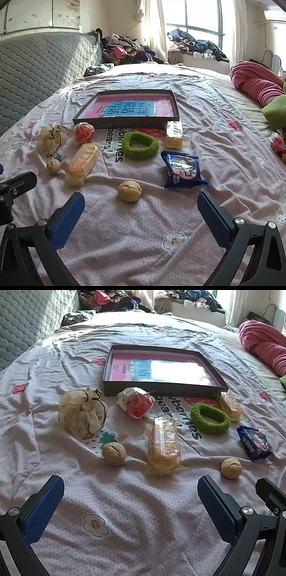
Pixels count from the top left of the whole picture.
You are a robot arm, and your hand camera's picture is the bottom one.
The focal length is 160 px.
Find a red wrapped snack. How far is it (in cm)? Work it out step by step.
Pixel: (136, 404)
Edge pixels: (126, 412), (142, 389)
Size in pixels = sqrt((142 - 126)^2 + (412 - 389)^2) = 28 px
Actual size ≈ 5.2 cm
Depth = focal length * actual size / size in pixels = 160 * 5.2 / 28 = 29.7 cm
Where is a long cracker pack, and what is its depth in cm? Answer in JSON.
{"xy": [164, 445], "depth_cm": 21.8}
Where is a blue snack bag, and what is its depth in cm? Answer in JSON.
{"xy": [255, 443], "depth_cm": 21.6}
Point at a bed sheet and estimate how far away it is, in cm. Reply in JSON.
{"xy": [135, 525], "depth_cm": 15.9}
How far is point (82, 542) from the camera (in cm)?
14.1
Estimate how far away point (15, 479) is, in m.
0.18
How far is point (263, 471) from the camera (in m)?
0.20
